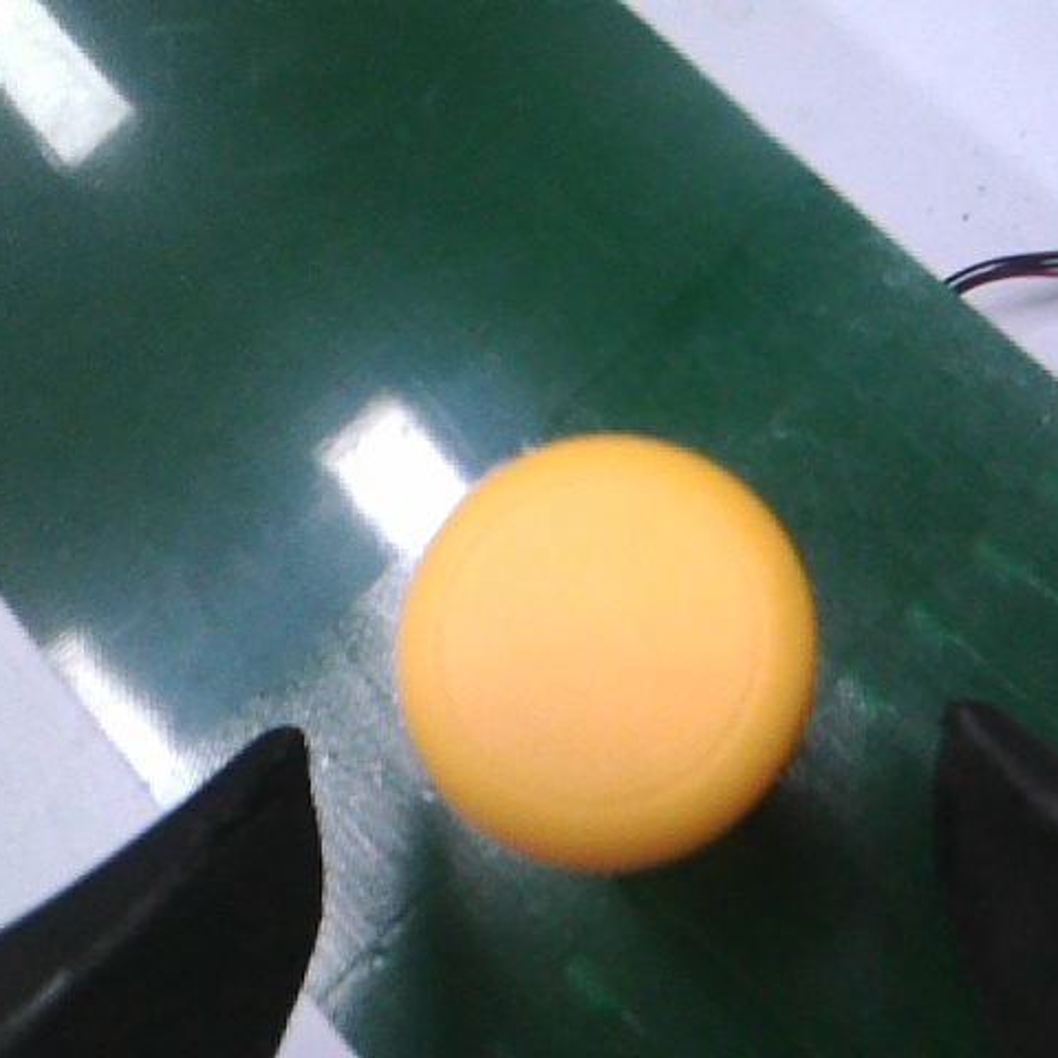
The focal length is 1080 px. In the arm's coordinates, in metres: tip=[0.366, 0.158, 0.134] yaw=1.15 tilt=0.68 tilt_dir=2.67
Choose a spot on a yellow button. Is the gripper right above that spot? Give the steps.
Yellow button: at (609, 651)
Spot straight below the gripper: (642, 801)
Error right in the picture ≈ -0.003 m
Error up in the picture ≈ 0.012 m
Picture right, in the arm's axes = (cos(yaw), sin(yaw)) = (cos(1.15), sin(1.15)) = (0.408, 0.913)
Picture up, in the arm's axes = (-sin(yaw), cos(yaw)) = (-0.913, 0.408)
Move = error right × picture right + error up × picture up = -0.003 × (0.408, 0.913) + 0.012 × (-0.913, 0.408) = (-0.012, 0.002) m
New position = tip + move = (0.366, 0.158) + (-0.012, 0.002) = (0.354, 0.160) m
Length of the move = √((-0.012)² + 0.002²) = 0.012 m
Lined up (within 0.02 m)? 0.012 < 0.02, so yes
